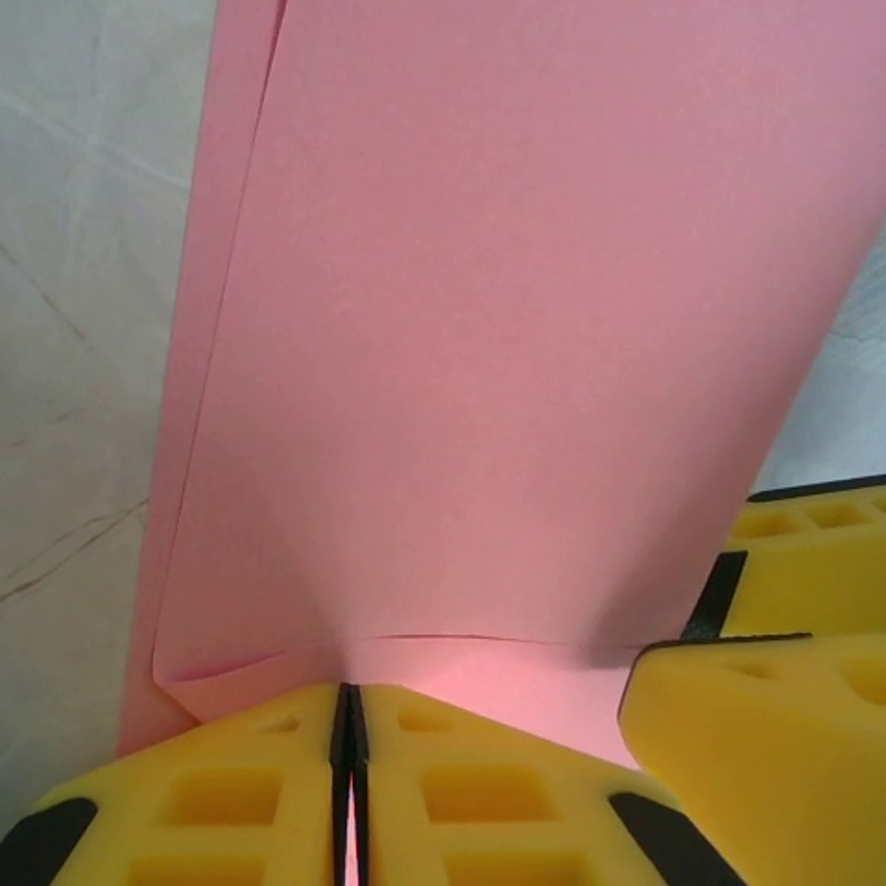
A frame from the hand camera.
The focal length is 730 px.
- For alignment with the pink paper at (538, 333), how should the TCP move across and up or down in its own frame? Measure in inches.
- It's 1.0 inches right and 1.7 inches up.
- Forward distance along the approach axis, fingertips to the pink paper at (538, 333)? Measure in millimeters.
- 22 millimeters from the fingertips.
